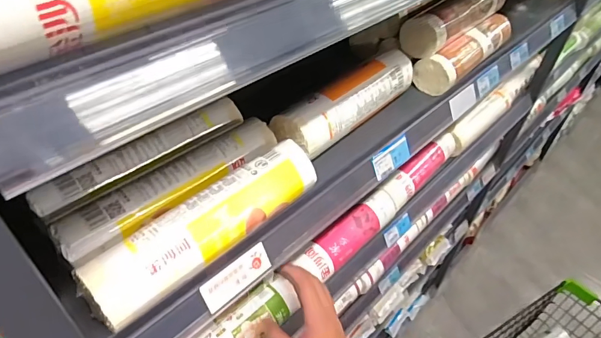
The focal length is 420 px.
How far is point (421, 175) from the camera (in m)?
0.798
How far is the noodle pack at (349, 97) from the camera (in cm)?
56.0
